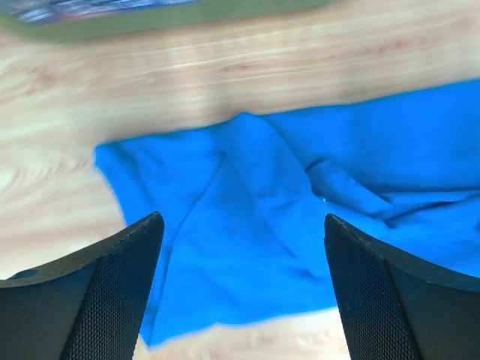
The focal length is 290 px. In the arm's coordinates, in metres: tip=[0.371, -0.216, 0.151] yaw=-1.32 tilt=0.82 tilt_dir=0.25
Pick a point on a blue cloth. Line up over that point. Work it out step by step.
Blue cloth: at (244, 189)
Going straight down, the gripper lands at: (244, 198)
Gap right in the picture ≈ -0.001 m
Gap up in the picture ≈ 0.009 m
Picture right, in the arm's axes = (cos(yaw), sin(yaw)) = (cos(-1.32), sin(-1.32)) = (0.248, -0.969)
Picture up, in the arm's axes = (-sin(yaw), cos(yaw)) = (0.969, 0.248)
Move = gap right × picture right + gap up × picture up = -0.001 × (0.248, -0.969) + 0.009 × (0.969, 0.248) = (0.008, 0.003) m
New position = tip + move = (0.371, -0.216) + (0.008, 0.003) = (0.379, -0.213) m
Length of the move = √(0.008² + 0.003²) = 0.009 m
Already lined up (within 0.02 m)? 0.009 < 0.02, so yes
